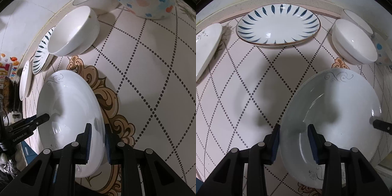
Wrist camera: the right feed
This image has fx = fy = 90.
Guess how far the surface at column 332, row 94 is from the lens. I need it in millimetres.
134 millimetres
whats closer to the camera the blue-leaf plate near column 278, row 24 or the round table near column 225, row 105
The round table
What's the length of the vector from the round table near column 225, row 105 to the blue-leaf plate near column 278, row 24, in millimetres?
198 millimetres
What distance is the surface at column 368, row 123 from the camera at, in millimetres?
134 millimetres
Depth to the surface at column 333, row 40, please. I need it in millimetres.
149 millimetres
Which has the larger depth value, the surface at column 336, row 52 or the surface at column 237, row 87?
The surface at column 336, row 52
